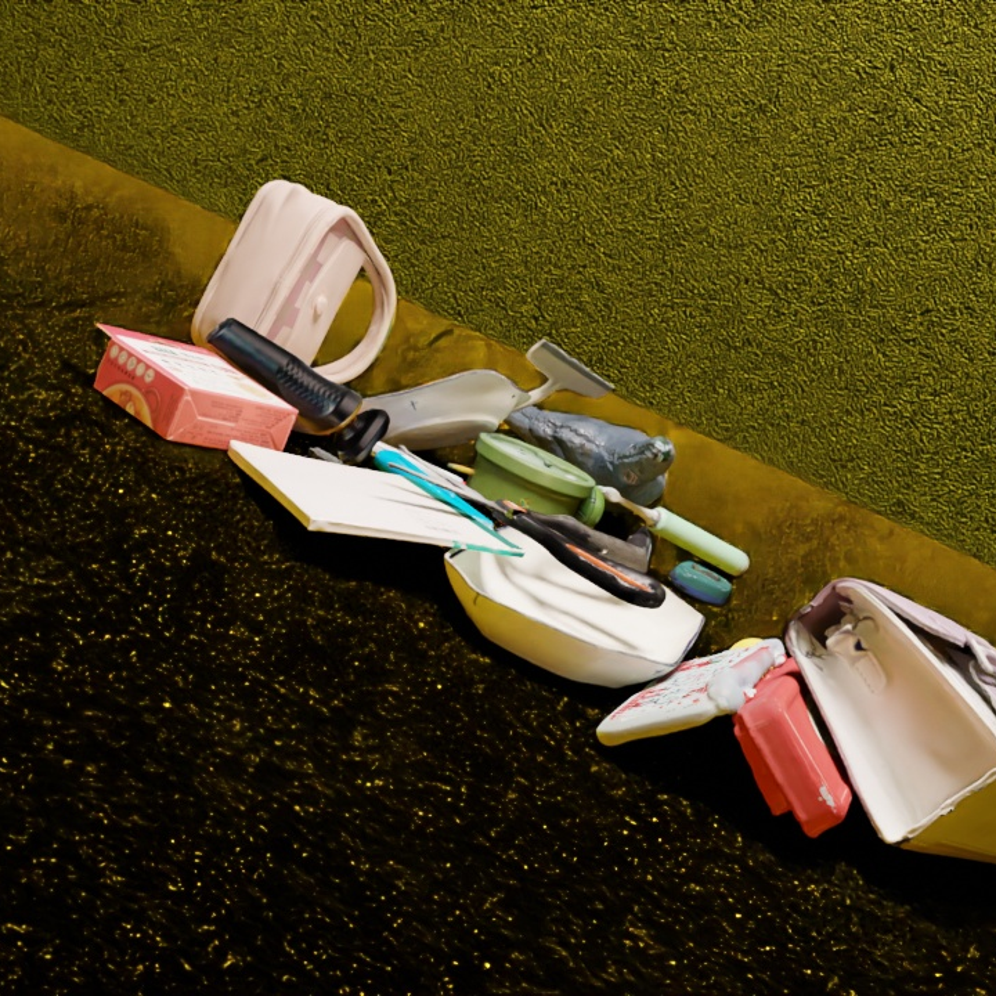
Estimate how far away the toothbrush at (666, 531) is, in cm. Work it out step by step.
Edge pixels: (598, 487), (748, 569)
Physical size parallel to the image plane ~ 17.0 cm
Size in pixels = sqrt((748 - 598)**2 + (569 - 487)**2) = 171 px
Focal length ~ 1270 px
Depth = focal length * physical size / size in pixels = 1270 * 17.0 / 171 = 126.3 cm
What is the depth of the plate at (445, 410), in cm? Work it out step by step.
Edge pixels: (384, 436), (527, 397)
Physical size parallel to the image plane ~ 13.8 cm
Size in pixels = sqrt((527 - 384)**2 + (436 - 397)**2) = 148 px
Depth = focal length * physical size / size in pixels = 1270 * 13.8 / 148 = 118.4 cm
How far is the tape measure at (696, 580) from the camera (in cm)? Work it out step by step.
Edge pixels: (673, 567), (729, 598)
Physical size parallel to the image plane ~ 5.9 cm
Size in pixels = sqrt((729 - 673)**2 + (598 - 567)**2) = 64 px
Depth = focal length * physical size / size in pixels = 1270 * 5.9 / 64 = 117.1 cm
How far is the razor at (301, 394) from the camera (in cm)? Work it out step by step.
Edge pixels: (216, 327), (375, 444)
Physical size parallel to the image plane ~ 16.6 cm
Size in pixels = sqrt((375 - 216)**2 + (444 - 327)**2) = 197 px
Depth = focal length * physical size / size in pixels = 1270 * 16.6 / 197 = 107.0 cm
